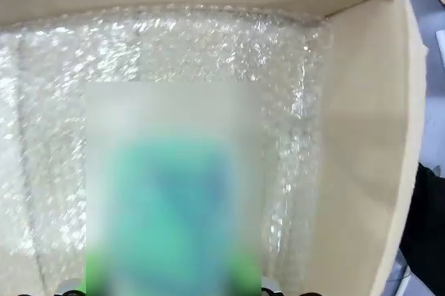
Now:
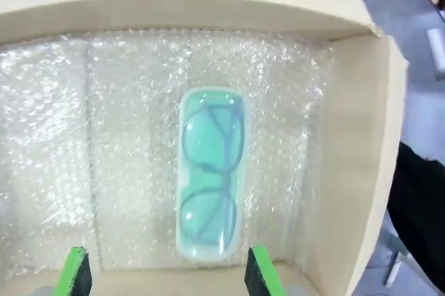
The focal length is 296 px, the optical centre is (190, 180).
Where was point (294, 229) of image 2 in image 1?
[284, 265]
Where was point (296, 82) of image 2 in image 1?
[283, 74]
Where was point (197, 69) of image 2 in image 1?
[149, 60]
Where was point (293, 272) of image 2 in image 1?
out of view
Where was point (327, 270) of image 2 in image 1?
out of view
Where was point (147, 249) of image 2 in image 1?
hidden
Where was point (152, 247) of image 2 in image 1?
hidden
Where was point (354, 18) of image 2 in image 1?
out of view
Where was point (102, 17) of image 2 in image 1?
out of view
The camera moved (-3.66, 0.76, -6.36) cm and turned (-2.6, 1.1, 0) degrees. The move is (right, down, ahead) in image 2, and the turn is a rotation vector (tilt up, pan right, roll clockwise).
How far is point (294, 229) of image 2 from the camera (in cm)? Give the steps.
Match in image 1: (284, 265)
Lens distortion: too large to triangulate
Depth by eye ≈ 29.8 cm
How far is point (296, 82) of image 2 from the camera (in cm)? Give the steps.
Match in image 1: (283, 74)
Lens distortion: too large to triangulate
Depth by eye ≈ 25.0 cm
